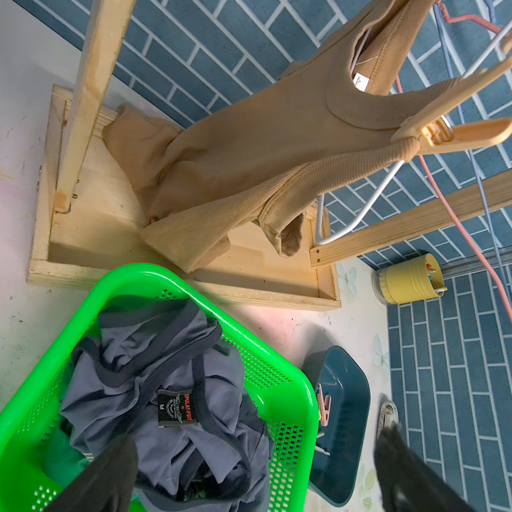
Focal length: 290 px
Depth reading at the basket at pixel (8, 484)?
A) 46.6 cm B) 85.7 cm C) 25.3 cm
C)
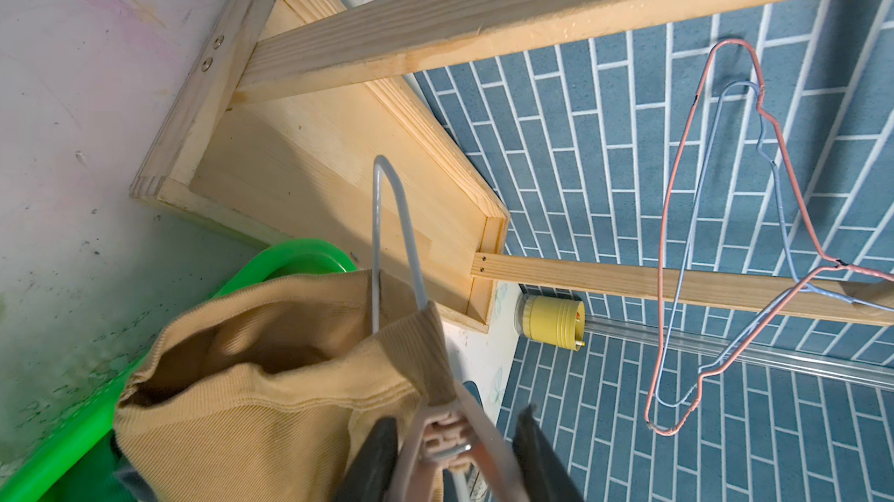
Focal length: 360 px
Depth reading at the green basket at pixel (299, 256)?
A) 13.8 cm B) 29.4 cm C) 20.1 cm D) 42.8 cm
B)
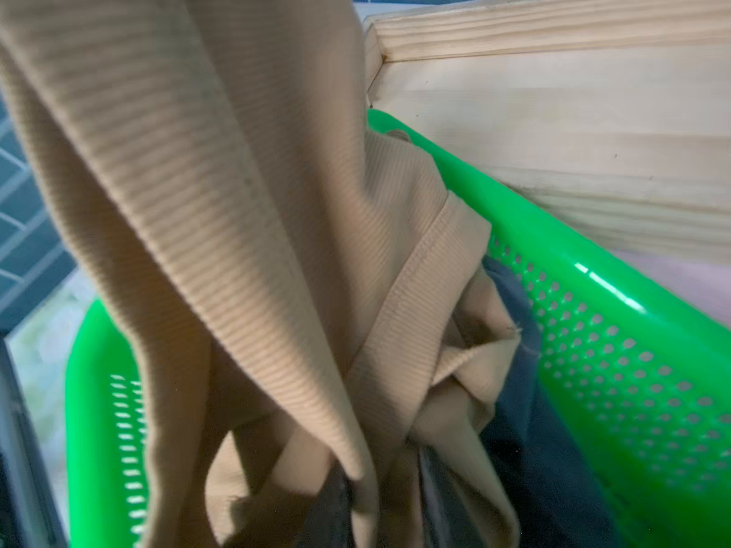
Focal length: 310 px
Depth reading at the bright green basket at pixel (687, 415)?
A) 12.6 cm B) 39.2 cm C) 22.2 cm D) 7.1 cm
A)
